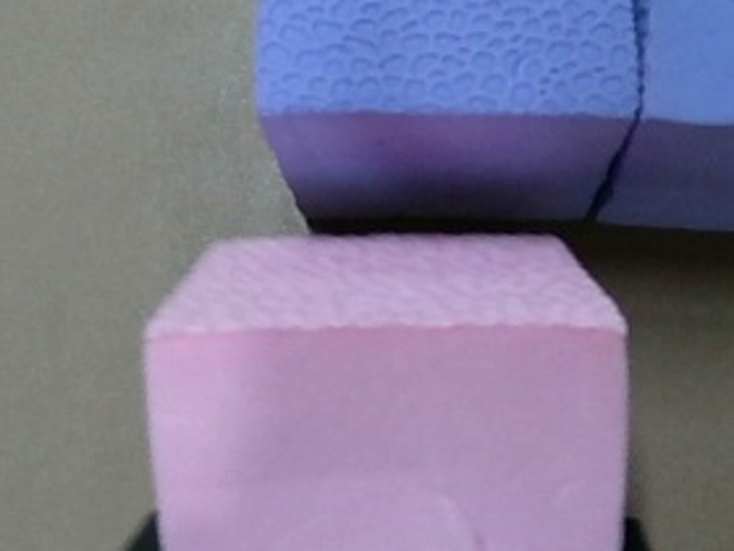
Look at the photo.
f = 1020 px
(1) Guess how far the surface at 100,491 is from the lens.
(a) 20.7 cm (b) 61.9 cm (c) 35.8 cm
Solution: (a)
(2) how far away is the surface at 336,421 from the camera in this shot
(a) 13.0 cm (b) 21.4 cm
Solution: (a)
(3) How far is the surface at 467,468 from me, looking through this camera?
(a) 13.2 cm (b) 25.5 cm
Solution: (a)
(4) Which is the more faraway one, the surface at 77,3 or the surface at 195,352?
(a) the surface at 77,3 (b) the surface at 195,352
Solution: (a)
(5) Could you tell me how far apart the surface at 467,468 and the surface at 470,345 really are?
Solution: 1.7 cm.
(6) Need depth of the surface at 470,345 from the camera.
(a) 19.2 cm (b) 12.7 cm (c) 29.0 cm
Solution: (b)
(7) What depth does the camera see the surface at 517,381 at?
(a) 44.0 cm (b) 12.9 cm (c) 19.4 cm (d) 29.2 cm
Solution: (b)
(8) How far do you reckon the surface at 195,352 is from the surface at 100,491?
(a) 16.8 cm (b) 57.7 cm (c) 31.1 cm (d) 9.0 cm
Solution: (d)
